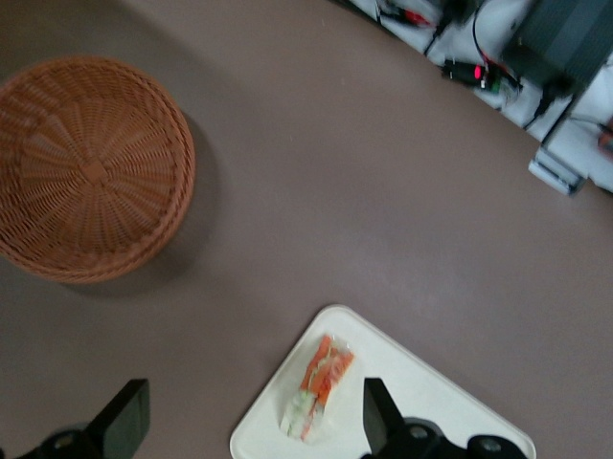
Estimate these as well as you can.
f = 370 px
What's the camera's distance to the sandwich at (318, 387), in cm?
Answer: 50.6
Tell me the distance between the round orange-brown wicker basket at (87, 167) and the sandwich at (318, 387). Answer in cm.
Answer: 43.6
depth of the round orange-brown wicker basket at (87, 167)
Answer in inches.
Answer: 19.9
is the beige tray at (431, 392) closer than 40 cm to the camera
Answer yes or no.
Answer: No.
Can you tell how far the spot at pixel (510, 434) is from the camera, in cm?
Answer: 52.4
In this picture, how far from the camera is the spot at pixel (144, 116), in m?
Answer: 0.513
